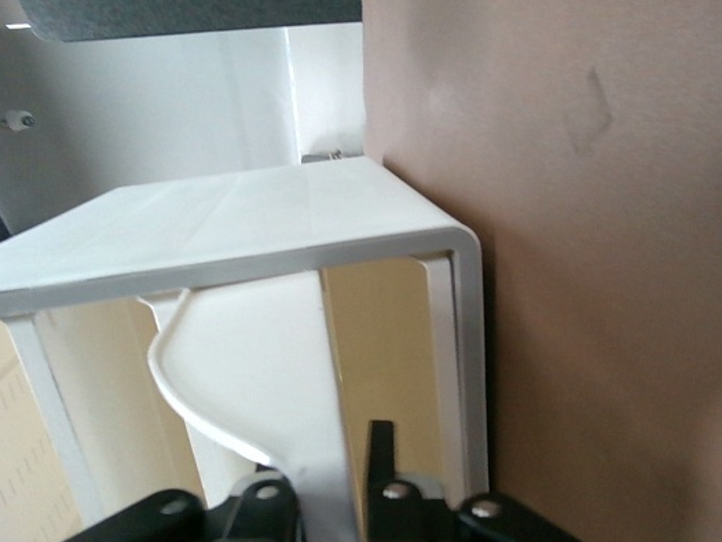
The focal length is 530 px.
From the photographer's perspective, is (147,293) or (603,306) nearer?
(603,306)

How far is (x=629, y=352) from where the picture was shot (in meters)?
0.15

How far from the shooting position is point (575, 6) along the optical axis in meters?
0.16

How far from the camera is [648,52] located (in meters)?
0.13

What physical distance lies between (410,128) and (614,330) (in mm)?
290

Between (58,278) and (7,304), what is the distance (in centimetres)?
2.4

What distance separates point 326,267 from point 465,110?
0.11 meters

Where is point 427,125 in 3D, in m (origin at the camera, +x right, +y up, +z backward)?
(0.045, 0.099, -0.361)

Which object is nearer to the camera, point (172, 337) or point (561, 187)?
point (561, 187)

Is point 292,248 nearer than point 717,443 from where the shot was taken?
No

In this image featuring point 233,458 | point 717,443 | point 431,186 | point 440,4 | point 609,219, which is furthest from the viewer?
point 431,186

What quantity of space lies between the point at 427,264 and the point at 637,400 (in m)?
0.13

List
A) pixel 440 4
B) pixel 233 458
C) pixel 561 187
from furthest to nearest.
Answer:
1. pixel 233 458
2. pixel 440 4
3. pixel 561 187

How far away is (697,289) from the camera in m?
0.12

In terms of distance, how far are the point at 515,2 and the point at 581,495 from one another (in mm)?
185

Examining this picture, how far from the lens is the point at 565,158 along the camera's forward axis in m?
0.17

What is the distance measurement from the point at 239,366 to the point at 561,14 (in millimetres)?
158

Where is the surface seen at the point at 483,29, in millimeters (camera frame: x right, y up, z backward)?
(54, 107, -233)

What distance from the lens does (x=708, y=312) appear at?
11.6 centimetres

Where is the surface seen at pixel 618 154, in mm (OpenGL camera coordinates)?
(71, 32, -143)

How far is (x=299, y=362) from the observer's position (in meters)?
0.19

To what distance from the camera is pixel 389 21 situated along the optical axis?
1.458 ft

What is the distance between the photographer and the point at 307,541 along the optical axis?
0.425 feet
